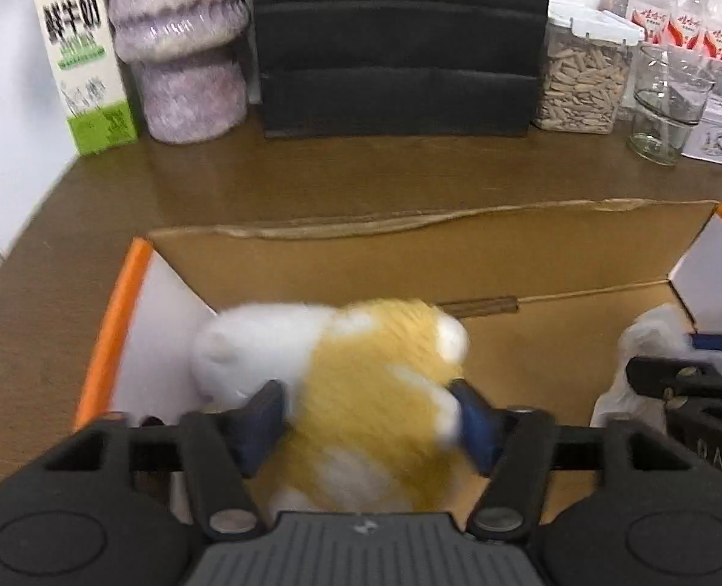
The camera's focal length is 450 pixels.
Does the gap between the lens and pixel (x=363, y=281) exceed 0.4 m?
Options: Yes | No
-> No
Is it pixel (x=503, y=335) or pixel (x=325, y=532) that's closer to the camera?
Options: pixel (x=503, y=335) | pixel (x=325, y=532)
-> pixel (x=325, y=532)
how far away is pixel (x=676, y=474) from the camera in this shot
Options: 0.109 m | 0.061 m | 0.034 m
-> 0.061 m
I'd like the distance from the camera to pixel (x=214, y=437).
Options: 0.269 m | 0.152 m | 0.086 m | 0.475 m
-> 0.086 m
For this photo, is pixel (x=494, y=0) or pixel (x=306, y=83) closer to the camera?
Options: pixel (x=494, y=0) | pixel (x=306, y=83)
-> pixel (x=494, y=0)
